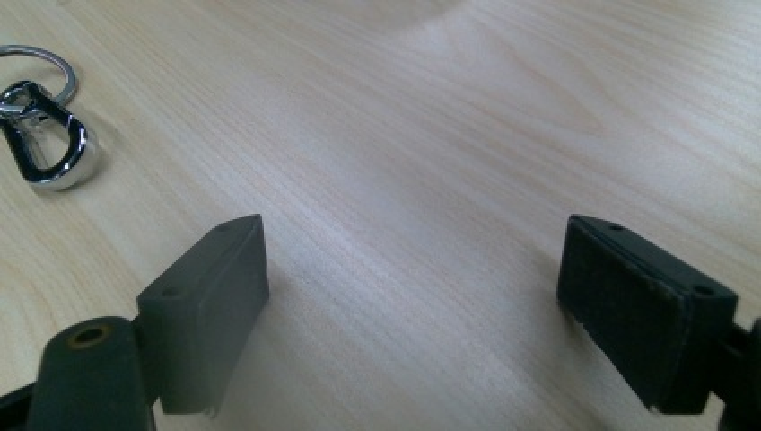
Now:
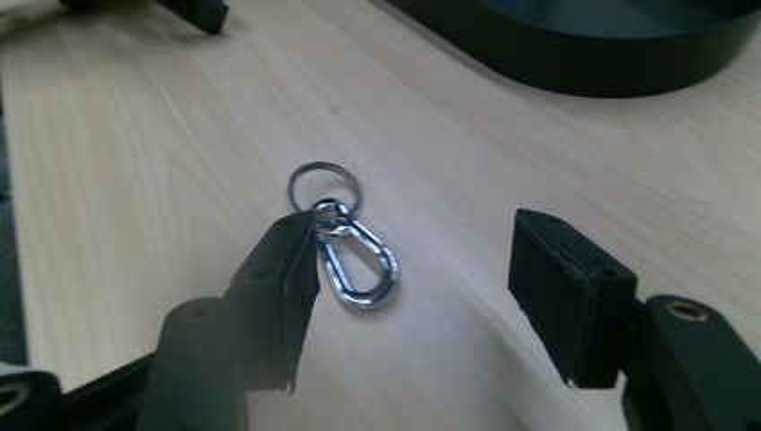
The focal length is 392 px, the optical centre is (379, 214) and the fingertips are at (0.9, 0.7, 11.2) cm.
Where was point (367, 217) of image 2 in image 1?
[80, 102]
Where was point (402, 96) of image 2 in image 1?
out of view
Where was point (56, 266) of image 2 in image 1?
out of view
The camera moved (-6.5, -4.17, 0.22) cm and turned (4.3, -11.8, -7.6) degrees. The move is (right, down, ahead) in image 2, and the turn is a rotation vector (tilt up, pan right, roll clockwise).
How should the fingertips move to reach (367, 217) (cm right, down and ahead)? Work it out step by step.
Match in image 1: (80, 102)
Lens distortion: small
Without the rotation = (80, 102) rotated by (-4.3, 11.8, 7.6) degrees = (208, 116)
Parallax in x = 208 - 367 = -159 px
Pixels from centre = 208 - 379 = -171 px
Depth = (focal length × move right - pixels from centre × move ahead) / parallax = (392 × (-6.5) - (-171) × 0.22) / (-159) = (-2548 - (-37.62)) / (-159) = -2510.38 / (-159) = 15.8 cm
Right of the camera = (x - centre x) × depth / focal length = (367 - 379) × 15.8 / 392 = -0.5 cm
Down from the camera = (y - centre y) × depth / focal length = (217 - 214) × 15.8 / 392 = 0.1 cm
From the fingertips = (right, down, depth) - fingertips = (-0.5, 0.1, 15.8) - (0.9, 0.7, 11.2) = (-1.4, -0.6, 4.6) cm
Between the fingers? no
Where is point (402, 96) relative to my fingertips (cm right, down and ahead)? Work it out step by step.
Match in image 1: out of view, so can't triangulate
Depth ≈ 19.5 cm
Right of the camera = (x - centre x) × depth / focal length = (402 - 379) × 19.5 / 392 = 1.1 cm
Down from the camera = (y - centre y) × depth / focal length = (96 - 214) × 19.5 / 392 = -5.9 cm
From the fingertips = (right, down, depth) - fingertips = (1.1, -5.9, 19.5) - (0.9, 0.7, 11.2) = (0.2, -6.6, 8.3) cm
Between the fingers? no
